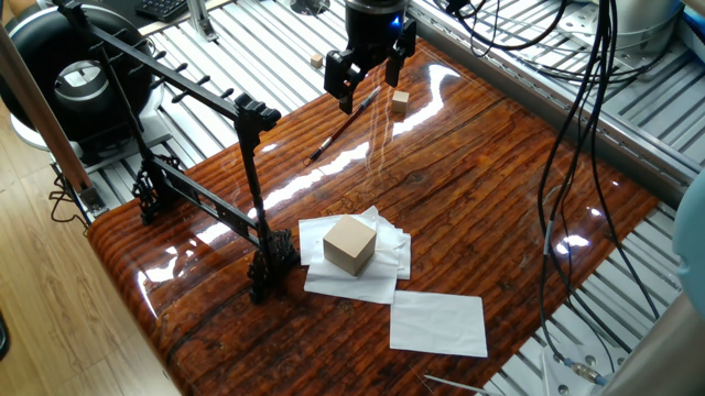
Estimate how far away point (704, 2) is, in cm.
34.9
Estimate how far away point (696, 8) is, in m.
0.362
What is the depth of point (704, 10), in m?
0.355
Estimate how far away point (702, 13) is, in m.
0.361
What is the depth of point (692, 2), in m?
0.360
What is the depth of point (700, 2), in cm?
35.2
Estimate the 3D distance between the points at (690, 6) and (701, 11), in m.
0.010
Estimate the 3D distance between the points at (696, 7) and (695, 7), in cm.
0.2
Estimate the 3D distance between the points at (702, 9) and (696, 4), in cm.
0.5
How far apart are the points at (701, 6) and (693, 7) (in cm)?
1.1
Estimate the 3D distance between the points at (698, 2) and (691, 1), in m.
0.008
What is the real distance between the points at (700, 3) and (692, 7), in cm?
1.3
